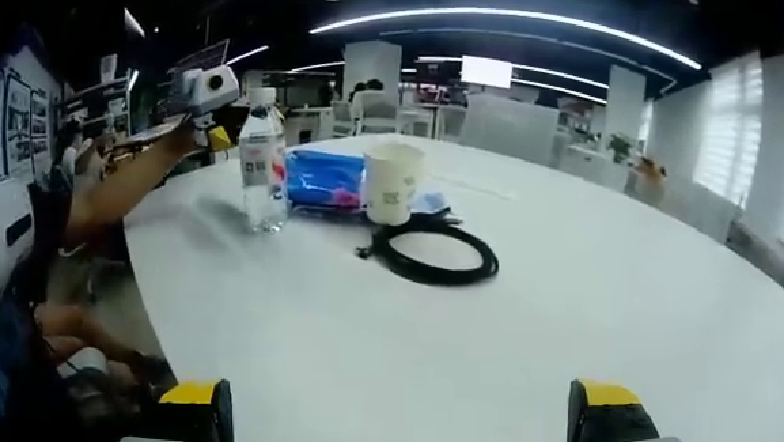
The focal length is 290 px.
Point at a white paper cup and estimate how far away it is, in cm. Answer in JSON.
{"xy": [393, 163], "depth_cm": 28.8}
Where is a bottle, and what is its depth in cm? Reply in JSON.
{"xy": [261, 142], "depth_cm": 29.2}
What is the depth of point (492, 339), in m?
0.22
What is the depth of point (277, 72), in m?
4.27
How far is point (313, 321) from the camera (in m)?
0.22
